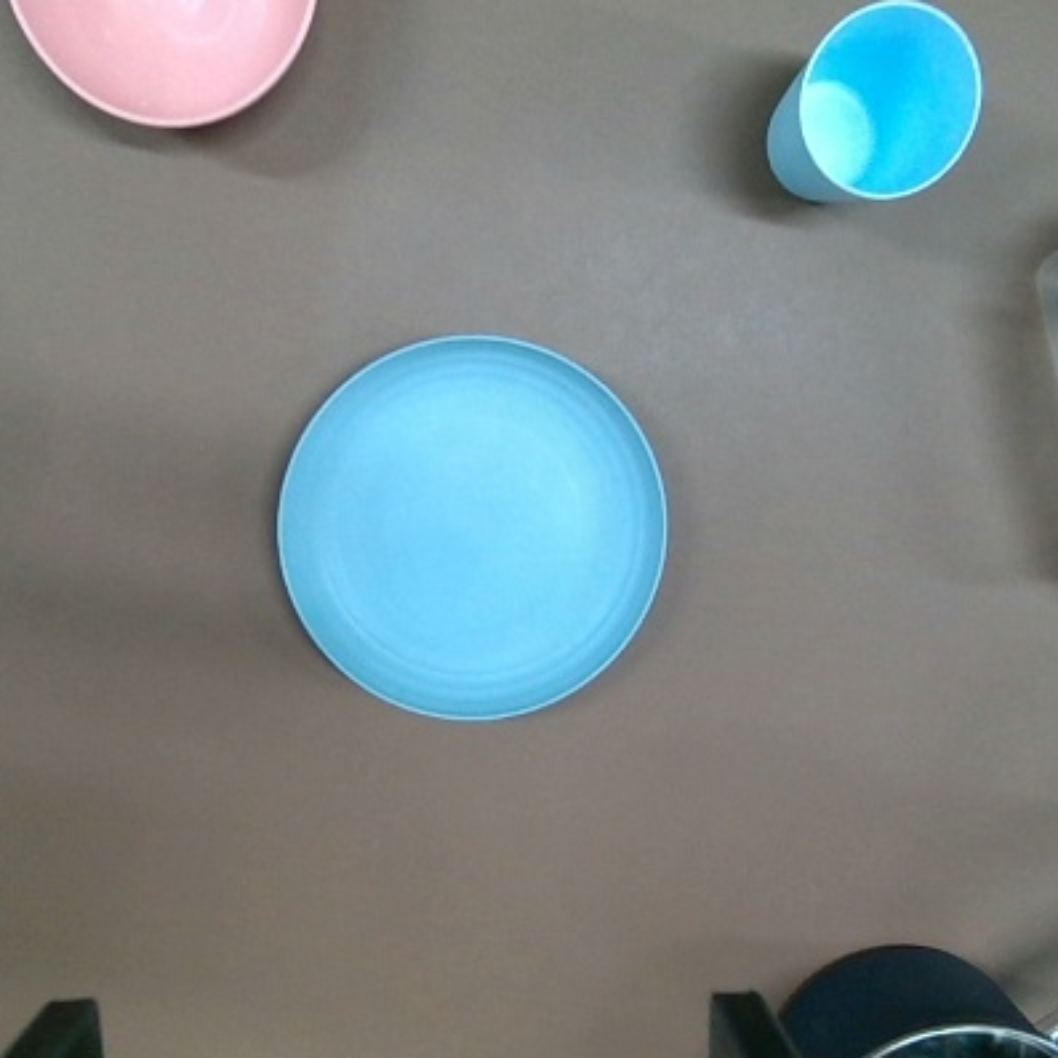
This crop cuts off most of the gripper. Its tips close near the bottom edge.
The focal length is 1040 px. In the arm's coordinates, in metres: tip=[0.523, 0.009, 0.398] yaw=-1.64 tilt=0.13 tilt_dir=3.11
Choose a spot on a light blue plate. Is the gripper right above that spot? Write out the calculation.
Light blue plate: pixel (473, 526)
Spot straight below the gripper: (446, 559)
Gap right in the picture: about 0.015 m
Gap up in the picture: about 0.017 m
Picture right, in the arm's axes = (cos(yaw), sin(yaw)) = (cos(-1.64), sin(-1.64)) = (-0.069, -0.998)
Picture up, in the arm's axes = (-sin(yaw), cos(yaw)) = (0.998, -0.069)
Move = gap right * picture right + gap up * picture up = 0.015 * (-0.069, -0.998) + 0.017 * (0.998, -0.069) = (0.016, -0.016) m
Target = tip + move = (0.523, 0.009) + (0.016, -0.016) = (0.539, -0.007) m
Distance to move = sqrt(0.016^2 + (-0.016)^2) = 0.023 m
Lined up (within 0.02 m)? 0.023 >= 0.02, so no
